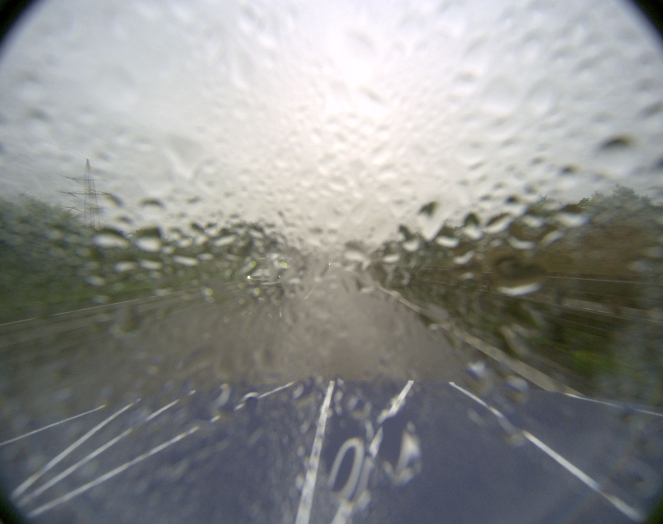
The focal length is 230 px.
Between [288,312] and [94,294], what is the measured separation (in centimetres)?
1536

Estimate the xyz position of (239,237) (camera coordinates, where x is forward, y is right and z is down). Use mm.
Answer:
(53105, -21375, -6151)

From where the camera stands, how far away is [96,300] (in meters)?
13.2

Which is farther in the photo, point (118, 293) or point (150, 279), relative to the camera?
point (150, 279)

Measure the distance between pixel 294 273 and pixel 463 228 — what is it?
60.9 m

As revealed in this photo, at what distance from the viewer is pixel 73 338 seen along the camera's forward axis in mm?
5719

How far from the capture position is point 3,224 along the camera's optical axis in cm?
1362

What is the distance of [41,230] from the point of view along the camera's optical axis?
14.0m

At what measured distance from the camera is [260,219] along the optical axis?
67927 millimetres

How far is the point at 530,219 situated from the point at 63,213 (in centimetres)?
5414

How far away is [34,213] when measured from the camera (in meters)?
14.2

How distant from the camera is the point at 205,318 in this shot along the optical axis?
7235 mm

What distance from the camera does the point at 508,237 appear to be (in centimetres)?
4172

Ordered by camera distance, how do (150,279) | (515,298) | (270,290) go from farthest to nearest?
(150,279) → (270,290) → (515,298)

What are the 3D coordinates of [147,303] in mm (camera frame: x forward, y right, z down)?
(10955, -8713, 1844)

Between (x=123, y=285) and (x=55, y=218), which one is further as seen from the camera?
(x=123, y=285)

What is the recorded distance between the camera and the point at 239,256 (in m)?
49.4

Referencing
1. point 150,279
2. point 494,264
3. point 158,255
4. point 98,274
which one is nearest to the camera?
point 494,264

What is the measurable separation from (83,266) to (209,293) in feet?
33.6

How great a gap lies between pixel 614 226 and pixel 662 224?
3.82 m

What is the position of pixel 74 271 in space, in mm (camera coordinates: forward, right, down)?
(15394, -17111, 483)

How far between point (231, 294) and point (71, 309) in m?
10.8

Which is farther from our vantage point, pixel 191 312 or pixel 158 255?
pixel 158 255
